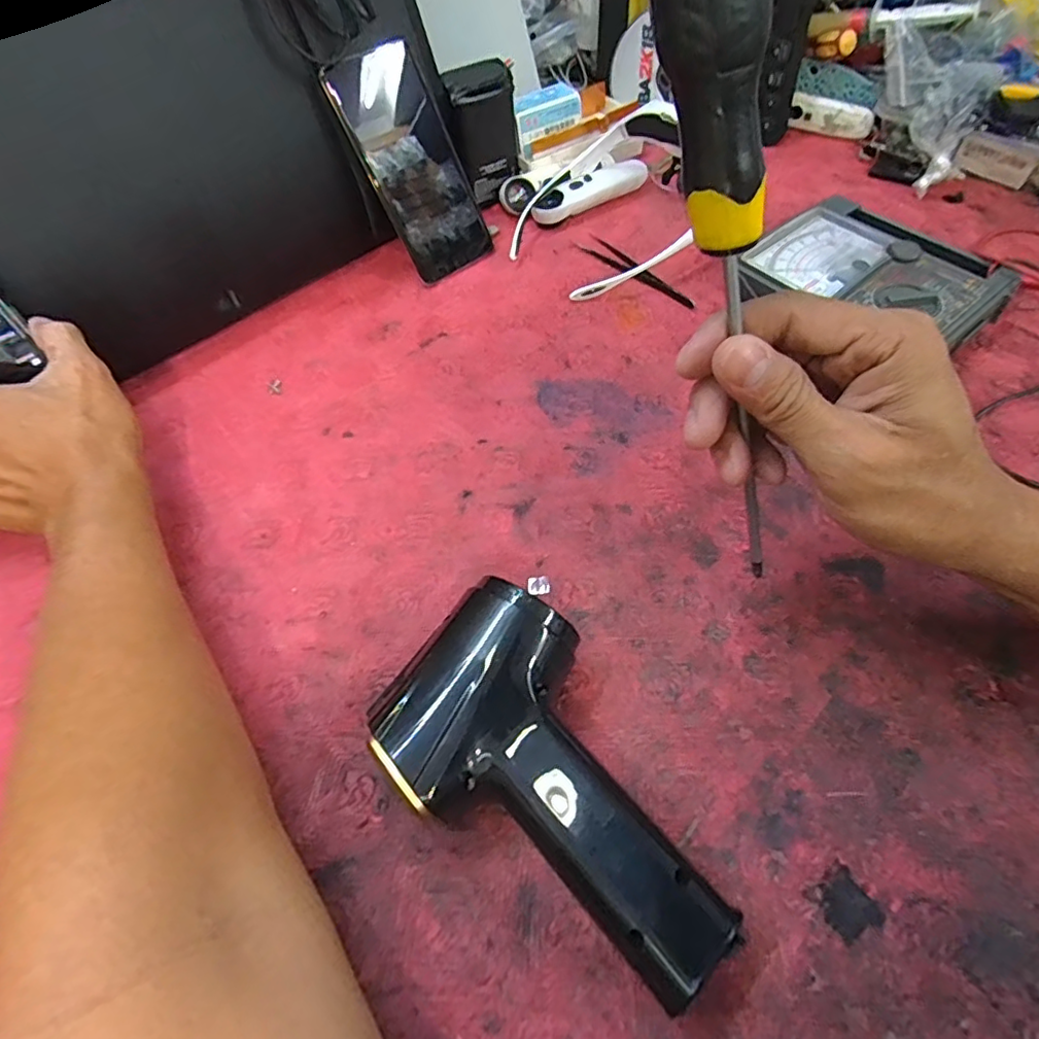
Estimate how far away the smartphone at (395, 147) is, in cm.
46.3
